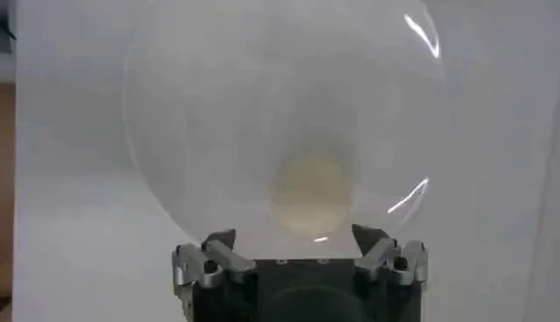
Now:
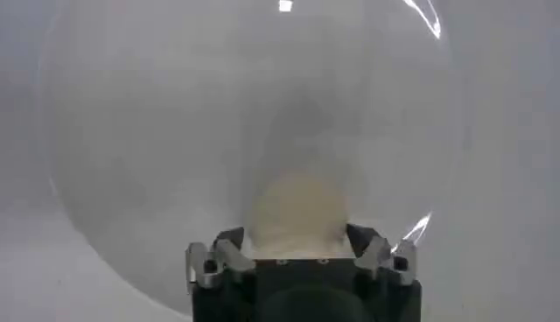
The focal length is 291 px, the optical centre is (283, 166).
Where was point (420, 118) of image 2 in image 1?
[415, 119]
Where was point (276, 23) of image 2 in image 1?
[303, 33]
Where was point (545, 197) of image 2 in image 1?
[515, 194]
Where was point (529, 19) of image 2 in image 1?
[511, 44]
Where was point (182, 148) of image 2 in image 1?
[220, 129]
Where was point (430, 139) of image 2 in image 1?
[422, 138]
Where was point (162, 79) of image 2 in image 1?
[209, 72]
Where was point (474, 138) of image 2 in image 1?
[459, 140]
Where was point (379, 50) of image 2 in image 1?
[385, 61]
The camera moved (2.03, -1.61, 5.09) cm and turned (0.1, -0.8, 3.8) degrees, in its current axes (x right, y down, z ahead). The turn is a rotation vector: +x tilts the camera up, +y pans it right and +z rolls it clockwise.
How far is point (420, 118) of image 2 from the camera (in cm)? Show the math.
Match in image 1: (415, 119)
Lens distortion: small
Corrected for the turn = (415, 119) rotated by (-0.1, 0.8, -3.8) degrees = (416, 110)
Disparity in y = 110 − 118 = -8 px, too small to triangulate
Depth by eye ≈ 26.1 cm
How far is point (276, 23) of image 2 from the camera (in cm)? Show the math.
Match in image 1: (303, 33)
Lens distortion: small
Corrected for the turn = (303, 33) rotated by (-0.1, 0.8, -3.8) degrees = (298, 32)
Disparity in x = 298 − 276 = 22 px
Pixels from centre = 298 − 283 = 15 px
Depth = (focal length × move right − pixels from centre × move ahead) / disparity = (291 × 2.03 − 15 × 5.09) / 22 = (590.73 − 76.35) / 22 = 514.38 / 22 = 23.4 cm
